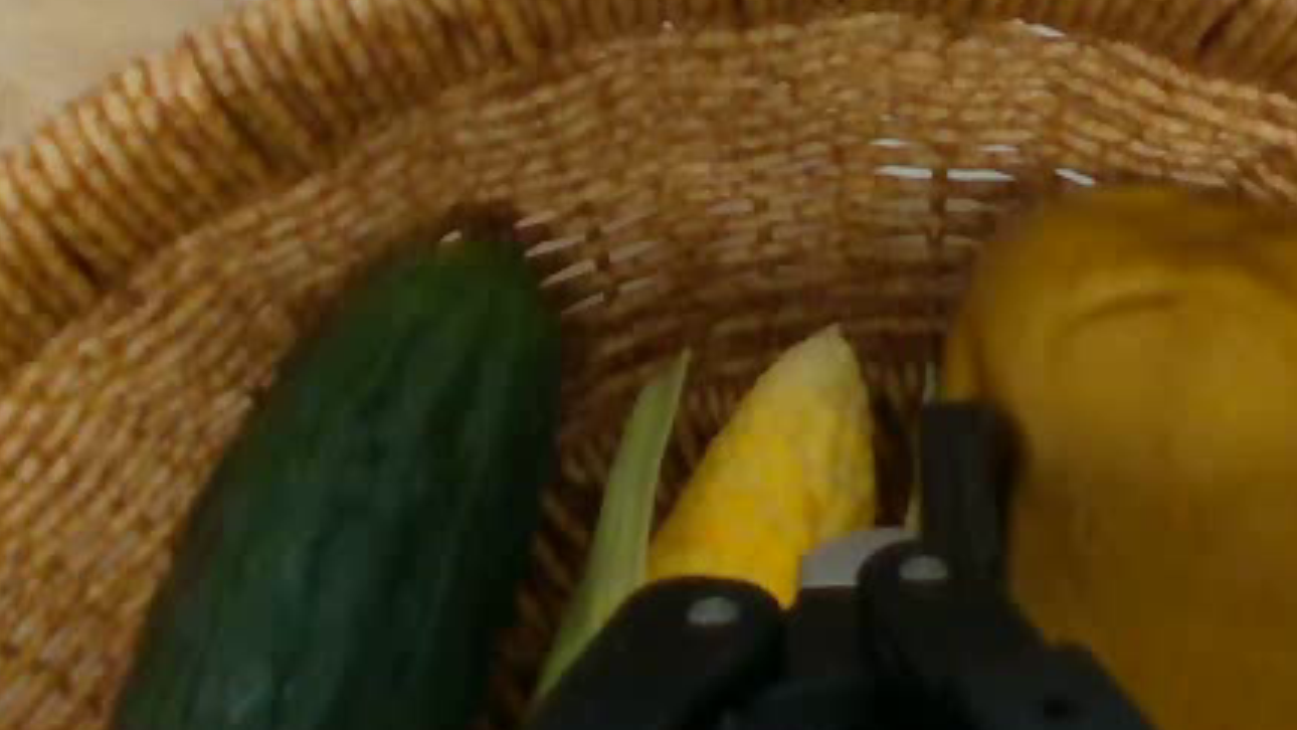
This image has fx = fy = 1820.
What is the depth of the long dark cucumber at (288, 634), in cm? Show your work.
True size ~ 4.0 cm
Opposite edges: (161, 588), (478, 704)
Size in the image = sqrt((478 - 161)**2 + (704 - 588)**2) = 338 px
Depth = focal length * true size / size in the image = 1820 * 4.0 / 338 = 21.5 cm
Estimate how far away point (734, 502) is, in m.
0.22
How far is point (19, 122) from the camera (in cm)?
26.0
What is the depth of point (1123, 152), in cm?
22.2
